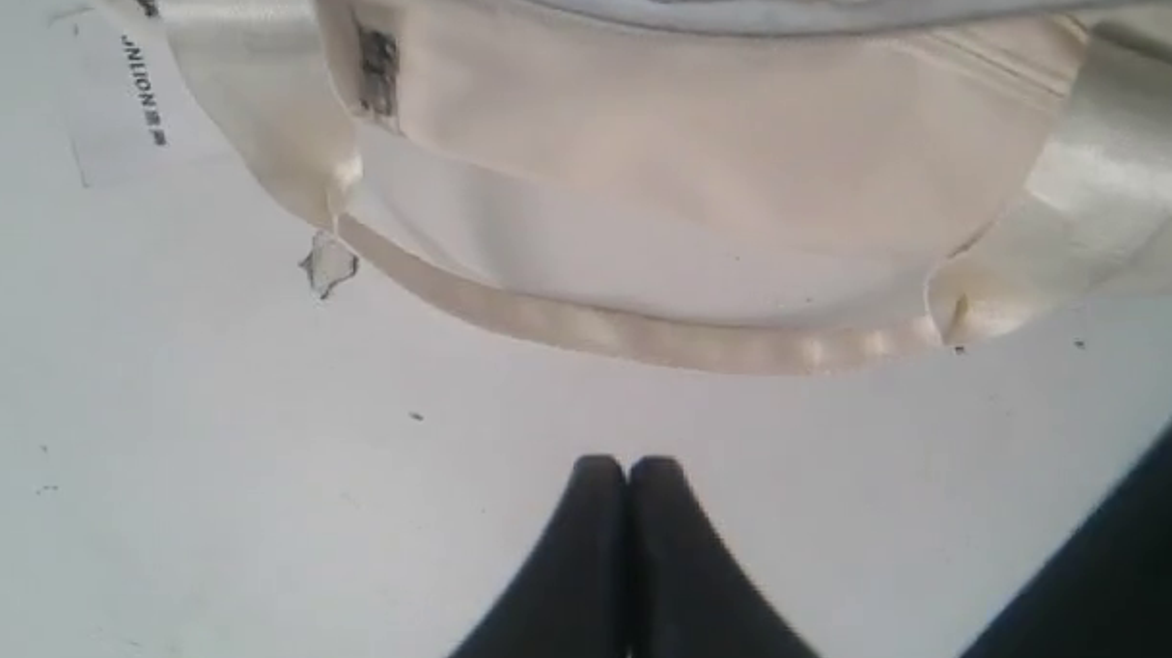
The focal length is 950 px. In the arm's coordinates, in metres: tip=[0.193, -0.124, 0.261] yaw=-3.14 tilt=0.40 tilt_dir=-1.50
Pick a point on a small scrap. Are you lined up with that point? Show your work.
Small scrap: at (329, 265)
Going straight down, the gripper lands at: (633, 381)
Offset right in the image ≈ -0.119 m
Offset up in the image ≈ 0.045 m
Image right, in the arm's axes = (cos(yaw), sin(yaw)) = (cos(-3.14), sin(-3.14)) = (-1.000, -0.002)
Image up, in the arm's axes = (-sin(yaw), cos(yaw)) = (0.002, -1.000)
Move = offset right × image right + offset up × image up = -0.119 × (-1.000, -0.002) + 0.045 × (0.002, -1.000) = (0.119, -0.045) m
Target = tip + move = (0.193, -0.124) + (0.119, -0.045) = (0.312, -0.169) m
Length of the move = √(0.119² + (-0.045)²) = 0.127 m
Lined up (within 0.02 m)? 0.127 ≥ 0.02, so no
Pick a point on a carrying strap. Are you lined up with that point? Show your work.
Carrying strap: at (636, 334)
Going straight down, the gripper lands at: (633, 381)
Offset right in the image ≈ 0.001 m
Offset up in the image ≈ 0.019 m
Image right, in the arm's axes = (cos(yaw), sin(yaw)) = (cos(-3.14), sin(-3.14)) = (-1.000, -0.002)
Image up, in the arm's axes = (-sin(yaw), cos(yaw)) = (0.002, -1.000)
Move = offset right × image right + offset up × image up = 0.001 × (-1.000, -0.002) + 0.019 × (0.002, -1.000) = (-0.001, -0.019) m
Target = tip + move = (0.193, -0.124) + (-0.001, -0.019) = (0.192, -0.143) m
Length of the move = √((-0.001)² + (-0.019)²) = 0.019 m
Lined up (within 0.02 m)? 0.019 < 0.02, so yes
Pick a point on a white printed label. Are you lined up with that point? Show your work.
White printed label: at (132, 97)
Going straight down, the gripper lands at: (633, 381)
Offset right in the image ≈ -0.199 m
Offset up in the image ≈ 0.111 m
Image right, in the arm's axes = (cos(yaw), sin(yaw)) = (cos(-3.14), sin(-3.14)) = (-1.000, -0.002)
Image up, in the arm's axes = (-sin(yaw), cos(yaw)) = (0.002, -1.000)
Move = offset right × image right + offset up × image up = -0.199 × (-1.000, -0.002) + 0.111 × (0.002, -1.000) = (0.199, -0.111) m
Target = tip + move = (0.193, -0.124) + (0.199, -0.111) = (0.392, -0.235) m
Length of the move = √(0.199² + (-0.111)²) = 0.228 m
Lined up (within 0.02 m)? 0.228 ≥ 0.02, so no
